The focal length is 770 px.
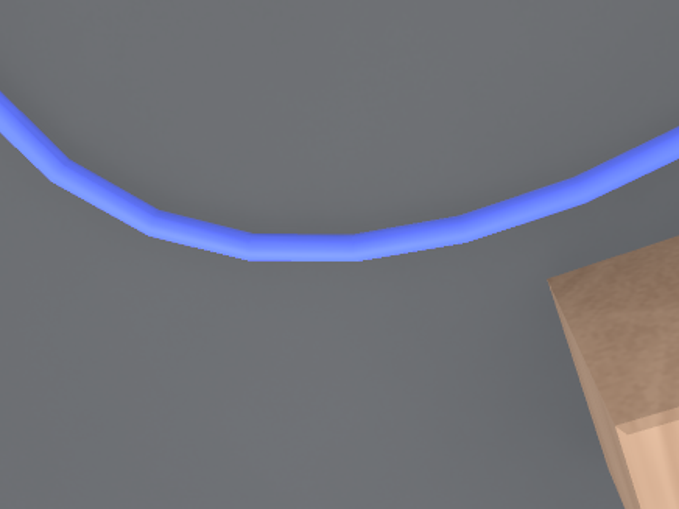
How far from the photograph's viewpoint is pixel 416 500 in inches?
5.71

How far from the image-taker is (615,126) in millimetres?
114

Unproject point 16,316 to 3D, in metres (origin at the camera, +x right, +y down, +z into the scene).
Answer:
(-0.054, 0.010, 0.132)

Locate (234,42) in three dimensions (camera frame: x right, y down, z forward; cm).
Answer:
(-1.5, -3.1, 11.2)

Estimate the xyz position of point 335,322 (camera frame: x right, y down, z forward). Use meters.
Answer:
(-0.001, 0.012, 0.130)

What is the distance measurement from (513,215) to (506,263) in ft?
0.036

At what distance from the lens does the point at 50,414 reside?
0.460 feet

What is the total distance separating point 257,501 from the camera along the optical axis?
0.481 ft

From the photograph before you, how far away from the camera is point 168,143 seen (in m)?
0.119

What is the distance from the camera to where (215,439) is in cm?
14.1

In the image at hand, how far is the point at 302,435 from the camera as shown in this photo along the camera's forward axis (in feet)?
0.459

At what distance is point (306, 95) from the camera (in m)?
0.115

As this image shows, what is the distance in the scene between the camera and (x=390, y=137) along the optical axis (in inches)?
4.59
